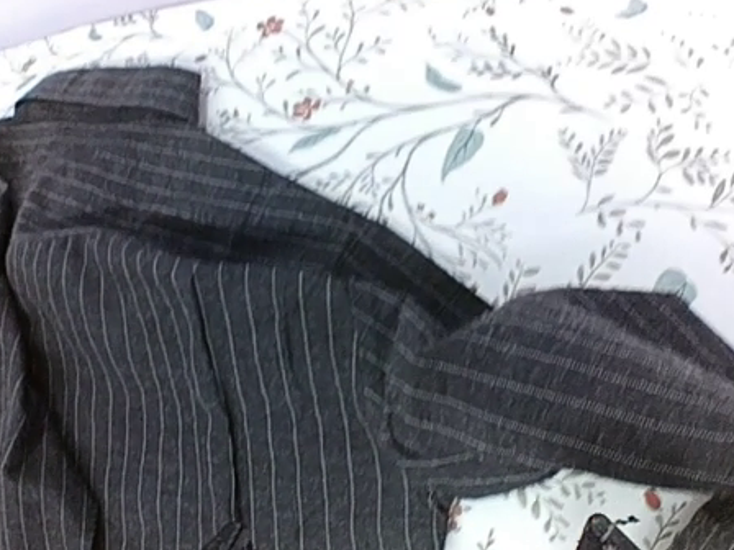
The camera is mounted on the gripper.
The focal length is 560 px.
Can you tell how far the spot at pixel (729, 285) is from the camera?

Looks like 8.2 inches.

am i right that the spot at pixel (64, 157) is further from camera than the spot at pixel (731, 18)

Yes.

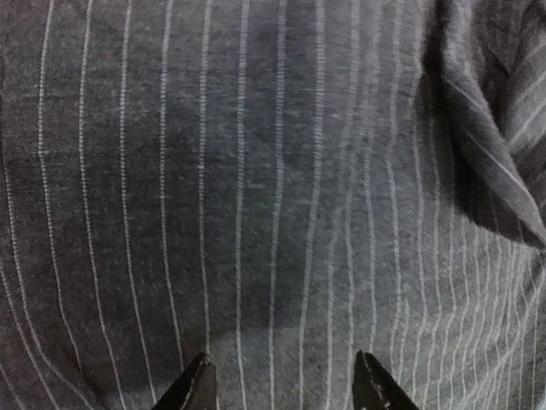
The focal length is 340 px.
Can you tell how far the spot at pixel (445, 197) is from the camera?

Looks like 5.7 inches.

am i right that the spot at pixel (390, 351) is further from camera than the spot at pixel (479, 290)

No.

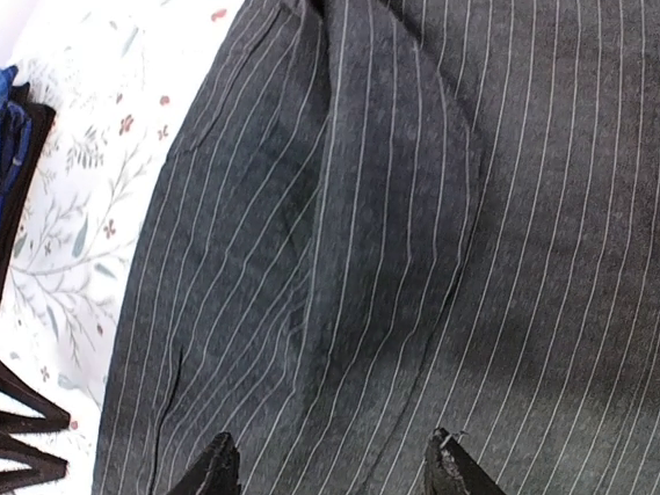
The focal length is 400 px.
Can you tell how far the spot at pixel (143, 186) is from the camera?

Looks like 9.3 inches.

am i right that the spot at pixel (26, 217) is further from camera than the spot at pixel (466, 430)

Yes.

